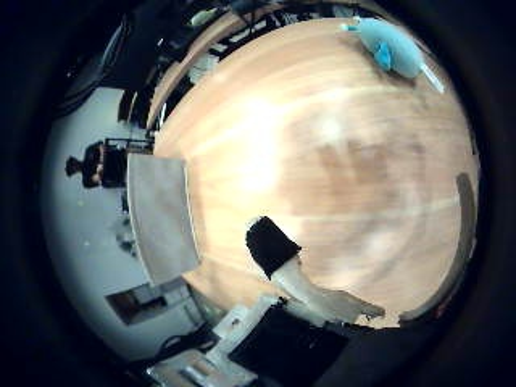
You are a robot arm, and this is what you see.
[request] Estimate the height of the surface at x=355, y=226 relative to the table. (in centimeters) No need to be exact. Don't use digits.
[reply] Zero centimetres
